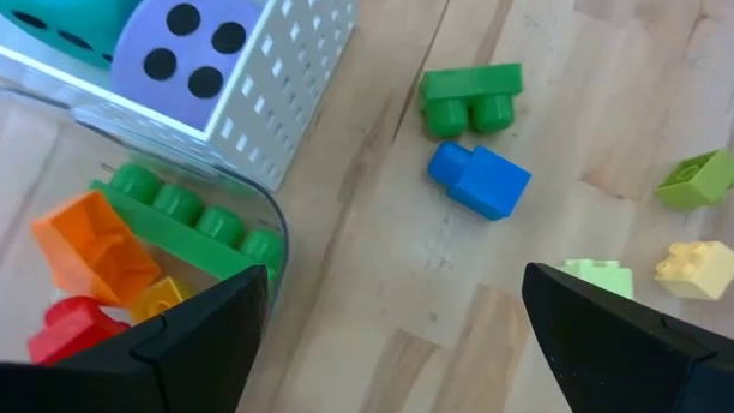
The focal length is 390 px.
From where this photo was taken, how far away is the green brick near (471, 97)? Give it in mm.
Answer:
It's about 252 millimeters away.
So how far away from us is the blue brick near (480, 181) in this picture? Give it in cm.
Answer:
Looks like 24.1 centimeters.
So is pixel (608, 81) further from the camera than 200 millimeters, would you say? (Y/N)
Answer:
Y
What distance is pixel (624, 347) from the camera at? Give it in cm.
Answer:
It's roughly 7.1 centimeters from the lens.
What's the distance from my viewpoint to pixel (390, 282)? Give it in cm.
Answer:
Pixel (390, 282) sits about 26.2 centimeters away.
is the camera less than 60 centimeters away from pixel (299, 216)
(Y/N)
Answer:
Y
